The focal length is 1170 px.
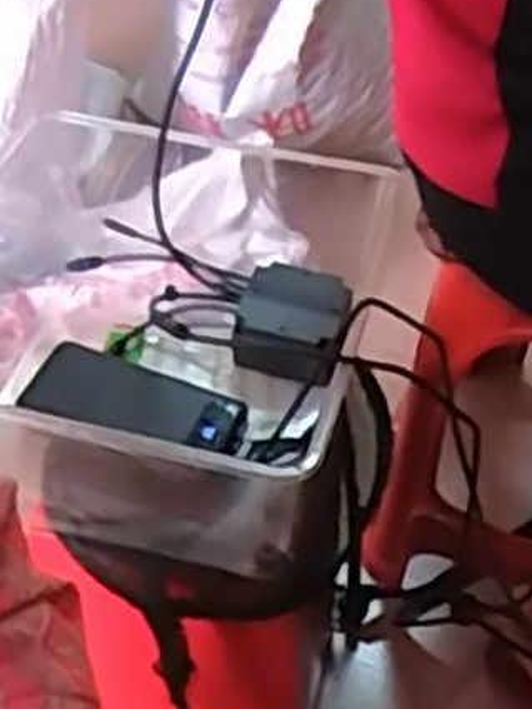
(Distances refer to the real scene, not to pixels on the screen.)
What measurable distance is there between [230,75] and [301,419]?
685mm

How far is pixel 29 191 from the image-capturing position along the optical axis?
4.548 feet

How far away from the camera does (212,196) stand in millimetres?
1412

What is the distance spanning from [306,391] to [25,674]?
575mm

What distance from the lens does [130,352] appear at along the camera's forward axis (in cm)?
93.0

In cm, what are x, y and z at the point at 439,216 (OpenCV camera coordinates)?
(12.1, -9.7, 81.1)

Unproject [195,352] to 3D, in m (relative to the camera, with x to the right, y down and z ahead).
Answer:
(-0.055, -0.002, 0.923)

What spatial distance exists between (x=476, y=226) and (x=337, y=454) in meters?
0.258

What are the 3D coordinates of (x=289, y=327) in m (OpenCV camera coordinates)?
(0.018, -0.020, 0.889)

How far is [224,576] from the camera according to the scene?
79.3cm

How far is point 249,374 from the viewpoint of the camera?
916 millimetres

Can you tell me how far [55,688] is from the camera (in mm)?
336

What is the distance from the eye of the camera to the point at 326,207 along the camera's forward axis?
159.9 centimetres

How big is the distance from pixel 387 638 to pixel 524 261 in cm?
48.9

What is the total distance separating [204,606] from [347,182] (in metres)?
0.884

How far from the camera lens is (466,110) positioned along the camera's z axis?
2.382 ft

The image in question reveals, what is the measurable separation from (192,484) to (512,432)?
2.008 feet

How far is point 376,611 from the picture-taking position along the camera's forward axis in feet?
3.774
